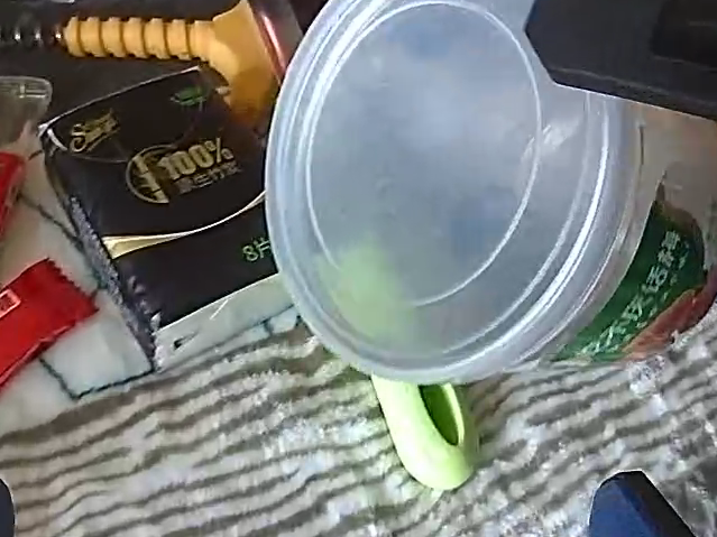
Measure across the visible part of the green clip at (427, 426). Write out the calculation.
True size ~ 2.0 cm
Opposite edges: (391, 441), (464, 412)
Size in pixels = sqrt((464 - 391)**2 + (441 - 412)**2) = 79 px
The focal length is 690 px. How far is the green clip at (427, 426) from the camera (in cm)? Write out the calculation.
Depth = focal length * true size / size in pixels = 690 * 2.0 / 79 = 17.5 cm
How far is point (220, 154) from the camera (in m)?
0.175
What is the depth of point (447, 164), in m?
0.119
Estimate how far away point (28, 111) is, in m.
0.205
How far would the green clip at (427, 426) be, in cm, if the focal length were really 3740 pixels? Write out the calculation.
Depth = focal length * true size / size in pixels = 3740 * 2.0 / 79 = 94.7 cm
